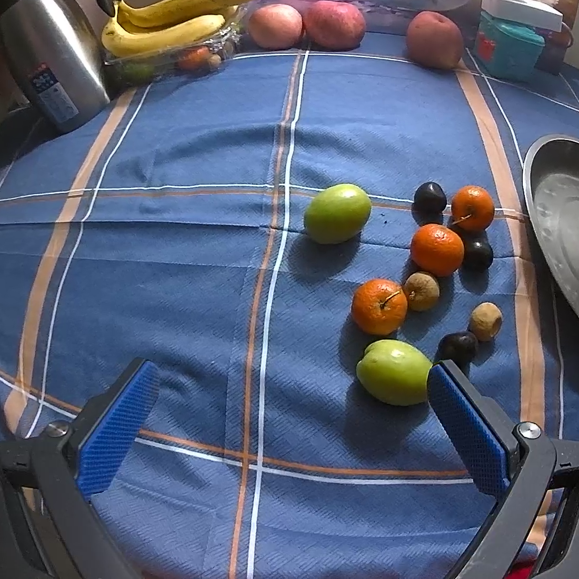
To move the blue cloth at <148, 230> toward the frame edge it is already nearest, should the wrist yaw left or right?
Right.
Should a rope on the green fruit at <391, 371> be pulled leftwards to centre it in the frame?
Yes.
Would a gripper entering from the left border of the photo reach the orange at <379, 302> sooner than one entering from the right border?
No.
